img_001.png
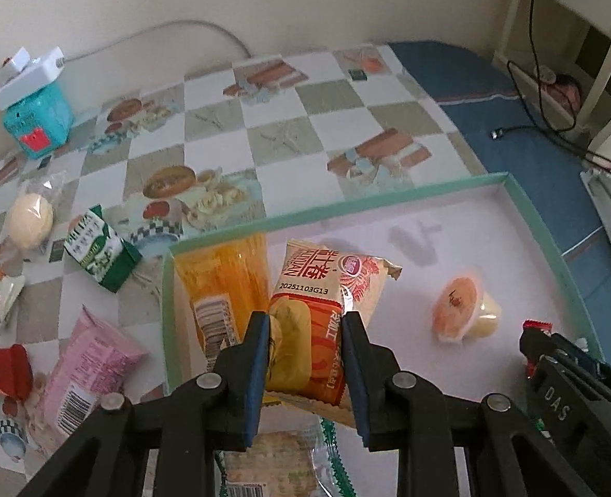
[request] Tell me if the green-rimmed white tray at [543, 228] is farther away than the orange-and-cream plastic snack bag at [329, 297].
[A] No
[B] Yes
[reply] [B] Yes
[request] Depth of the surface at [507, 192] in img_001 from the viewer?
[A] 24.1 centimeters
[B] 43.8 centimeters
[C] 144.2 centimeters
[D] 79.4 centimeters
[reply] [A] 24.1 centimeters
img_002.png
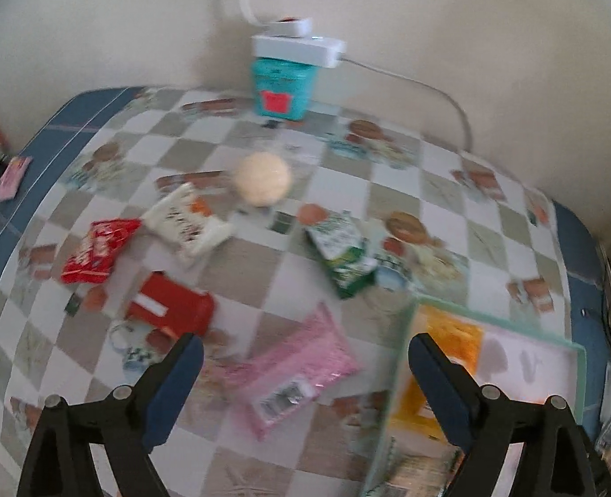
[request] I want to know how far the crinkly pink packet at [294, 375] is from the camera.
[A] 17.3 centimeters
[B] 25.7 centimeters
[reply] [A] 17.3 centimeters
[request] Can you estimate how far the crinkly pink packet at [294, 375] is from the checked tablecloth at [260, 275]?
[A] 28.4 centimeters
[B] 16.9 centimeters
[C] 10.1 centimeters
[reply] [C] 10.1 centimeters
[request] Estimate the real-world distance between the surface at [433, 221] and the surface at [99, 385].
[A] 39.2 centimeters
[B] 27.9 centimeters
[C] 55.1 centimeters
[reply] [A] 39.2 centimeters
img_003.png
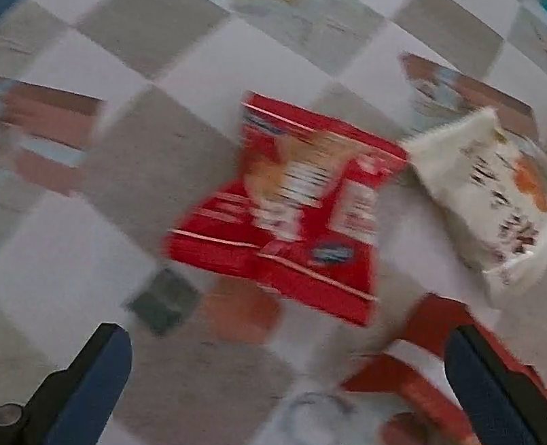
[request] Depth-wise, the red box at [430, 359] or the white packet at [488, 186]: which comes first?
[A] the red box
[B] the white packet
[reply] [A] the red box
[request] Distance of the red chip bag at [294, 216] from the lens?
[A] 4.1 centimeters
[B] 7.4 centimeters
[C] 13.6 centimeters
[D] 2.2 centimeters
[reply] [C] 13.6 centimeters
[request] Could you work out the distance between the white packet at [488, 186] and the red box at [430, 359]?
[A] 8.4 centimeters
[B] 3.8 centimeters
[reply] [A] 8.4 centimeters
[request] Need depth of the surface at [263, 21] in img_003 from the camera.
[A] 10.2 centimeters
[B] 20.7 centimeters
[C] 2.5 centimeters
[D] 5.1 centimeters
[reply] [B] 20.7 centimeters
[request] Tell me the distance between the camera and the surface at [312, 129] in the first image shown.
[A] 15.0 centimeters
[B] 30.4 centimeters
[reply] [B] 30.4 centimeters
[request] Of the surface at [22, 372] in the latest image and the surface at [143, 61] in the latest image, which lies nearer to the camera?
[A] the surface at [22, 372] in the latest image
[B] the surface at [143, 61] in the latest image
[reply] [A] the surface at [22, 372] in the latest image
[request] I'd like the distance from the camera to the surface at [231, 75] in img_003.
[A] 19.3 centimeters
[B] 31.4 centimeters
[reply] [A] 19.3 centimeters
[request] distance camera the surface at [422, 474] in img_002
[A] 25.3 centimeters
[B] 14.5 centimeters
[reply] [B] 14.5 centimeters
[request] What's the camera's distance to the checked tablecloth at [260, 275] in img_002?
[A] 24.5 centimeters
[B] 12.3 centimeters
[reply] [A] 24.5 centimeters
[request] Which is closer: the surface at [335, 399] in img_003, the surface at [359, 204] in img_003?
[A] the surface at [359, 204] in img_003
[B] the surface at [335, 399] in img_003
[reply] [A] the surface at [359, 204] in img_003
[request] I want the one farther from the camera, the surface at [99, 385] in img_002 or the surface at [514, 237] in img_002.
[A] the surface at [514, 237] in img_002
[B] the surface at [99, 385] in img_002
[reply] [A] the surface at [514, 237] in img_002
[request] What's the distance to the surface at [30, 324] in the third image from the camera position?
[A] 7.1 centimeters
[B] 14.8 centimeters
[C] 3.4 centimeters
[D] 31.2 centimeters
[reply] [B] 14.8 centimeters
